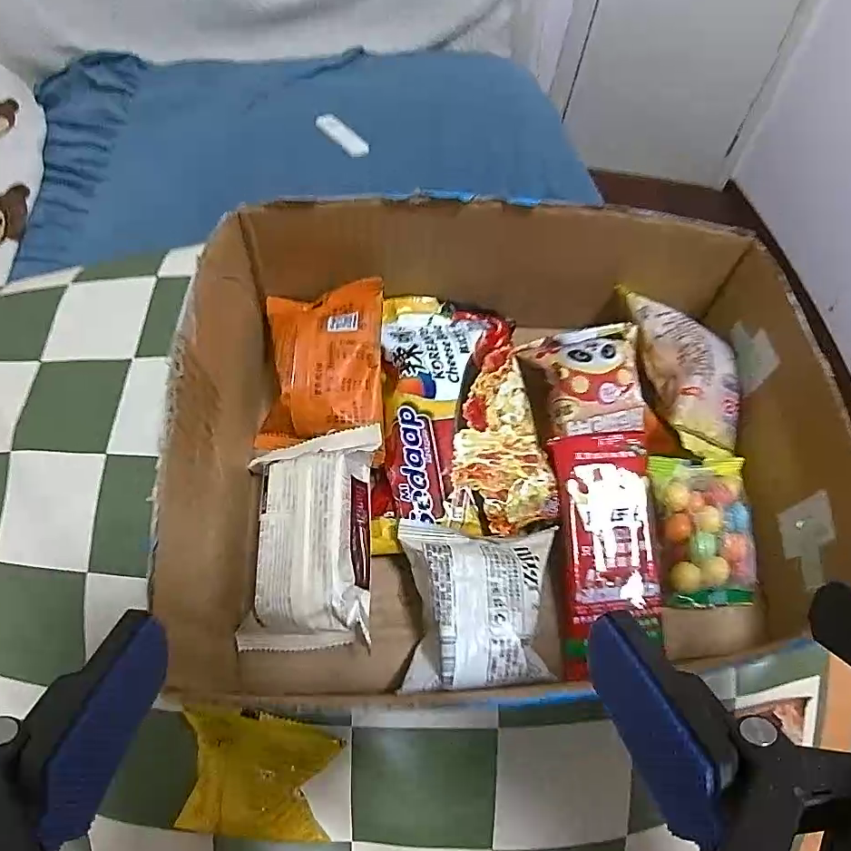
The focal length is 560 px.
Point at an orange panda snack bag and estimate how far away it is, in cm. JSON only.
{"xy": [327, 341], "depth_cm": 31.1}
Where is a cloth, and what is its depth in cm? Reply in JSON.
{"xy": [151, 153], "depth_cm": 100.7}
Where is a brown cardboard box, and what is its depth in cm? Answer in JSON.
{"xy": [550, 264], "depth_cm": 32.4}
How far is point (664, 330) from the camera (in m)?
0.314
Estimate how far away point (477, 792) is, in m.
0.256
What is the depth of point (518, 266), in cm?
32.6
